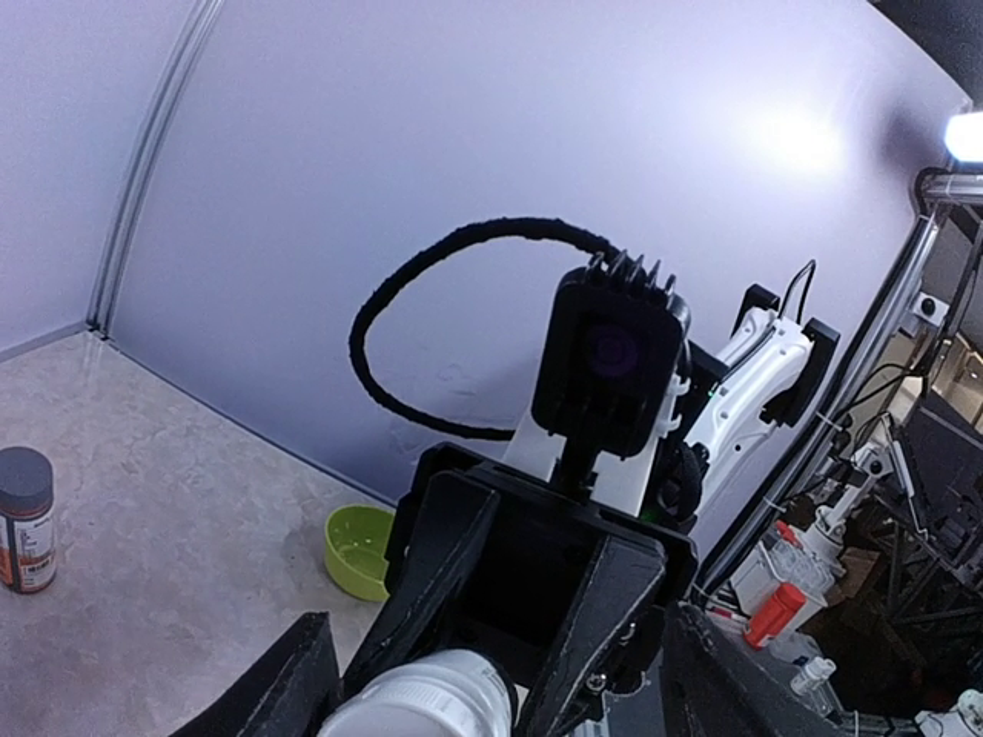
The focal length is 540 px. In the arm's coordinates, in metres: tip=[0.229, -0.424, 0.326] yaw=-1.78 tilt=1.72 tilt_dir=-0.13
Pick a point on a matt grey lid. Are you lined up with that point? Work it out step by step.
Matt grey lid: at (25, 469)
Going straight down, the gripper lands at: (473, 674)
Error right in the picture: about -0.262 m
Error up in the picture: about 0.164 m
Picture right, in the arm's axes = (cos(yaw), sin(yaw)) = (cos(-1.78), sin(-1.78)) = (-0.208, -0.978)
Picture up, in the arm's axes = (-sin(yaw), cos(yaw)) = (0.978, -0.208)
Move = error right * picture right + error up * picture up = -0.262 * (-0.208, -0.978) + 0.164 * (0.978, -0.208) = (0.215, 0.222) m
New position = tip + move = (0.229, -0.424) + (0.215, 0.222) = (0.444, -0.202) m
Distance to move = sqrt(0.215^2 + 0.222^2) = 0.309 m
Lined up (within 0.02 m)? 0.309 >= 0.02, so no
